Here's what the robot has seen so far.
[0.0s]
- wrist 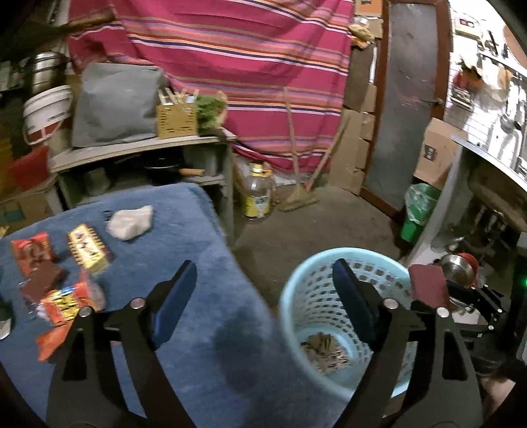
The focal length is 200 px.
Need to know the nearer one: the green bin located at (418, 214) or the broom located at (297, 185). green bin
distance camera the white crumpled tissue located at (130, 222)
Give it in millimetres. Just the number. 283
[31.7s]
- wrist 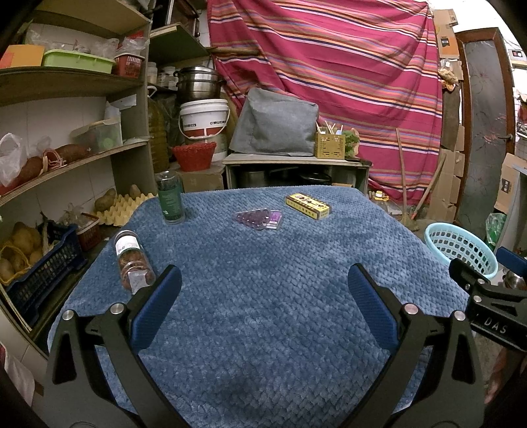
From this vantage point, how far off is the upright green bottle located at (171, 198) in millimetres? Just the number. 443
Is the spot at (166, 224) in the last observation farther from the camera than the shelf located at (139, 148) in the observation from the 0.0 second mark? No.
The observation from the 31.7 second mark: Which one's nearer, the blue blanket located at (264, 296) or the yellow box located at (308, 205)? blue blanket
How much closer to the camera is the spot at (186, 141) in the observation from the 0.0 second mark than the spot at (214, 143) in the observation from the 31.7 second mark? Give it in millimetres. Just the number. 326
